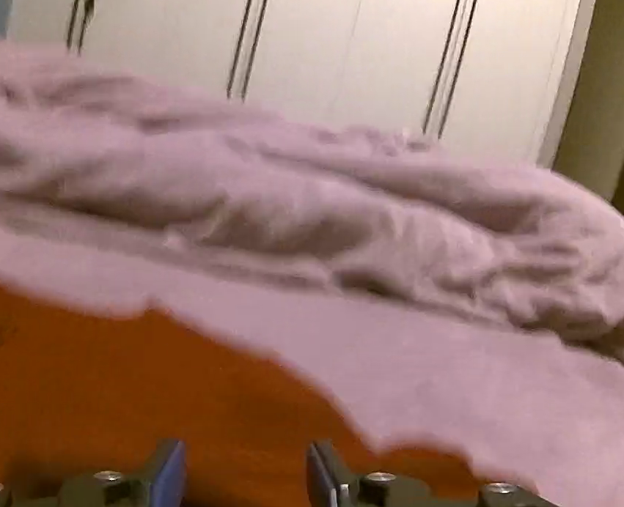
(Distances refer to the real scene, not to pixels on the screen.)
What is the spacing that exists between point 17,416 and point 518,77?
2.141 metres

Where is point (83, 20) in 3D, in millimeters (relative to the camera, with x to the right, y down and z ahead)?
(-971, -1076, 2137)

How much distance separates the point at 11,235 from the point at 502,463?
20.91 inches

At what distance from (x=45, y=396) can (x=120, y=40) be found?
87.05 inches

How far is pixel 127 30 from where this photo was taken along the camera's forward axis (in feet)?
7.008

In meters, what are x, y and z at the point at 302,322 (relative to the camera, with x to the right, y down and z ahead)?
(-0.009, 0.065, 0.510)

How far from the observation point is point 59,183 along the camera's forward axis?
58.5 cm

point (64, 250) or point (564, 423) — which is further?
point (64, 250)

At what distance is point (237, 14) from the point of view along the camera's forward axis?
6.819 ft

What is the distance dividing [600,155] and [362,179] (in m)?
3.502

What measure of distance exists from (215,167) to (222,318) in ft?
0.679

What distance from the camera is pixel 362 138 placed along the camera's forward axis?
3.552 ft

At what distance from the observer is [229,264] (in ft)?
1.908

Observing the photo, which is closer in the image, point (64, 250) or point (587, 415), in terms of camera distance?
point (587, 415)

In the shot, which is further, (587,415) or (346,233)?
(346,233)

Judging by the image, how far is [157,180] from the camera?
59.1 cm

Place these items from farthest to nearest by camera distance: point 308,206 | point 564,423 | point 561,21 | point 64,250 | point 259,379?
point 561,21 → point 308,206 → point 64,250 → point 564,423 → point 259,379

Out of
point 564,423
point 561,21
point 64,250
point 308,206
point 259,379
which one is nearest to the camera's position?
point 259,379

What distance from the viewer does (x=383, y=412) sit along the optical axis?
1.278ft

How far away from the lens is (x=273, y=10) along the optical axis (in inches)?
81.09

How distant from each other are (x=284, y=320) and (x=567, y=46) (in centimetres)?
198.1

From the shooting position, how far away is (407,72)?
6.764ft

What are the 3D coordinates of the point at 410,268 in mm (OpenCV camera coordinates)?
(112, 15, 611)
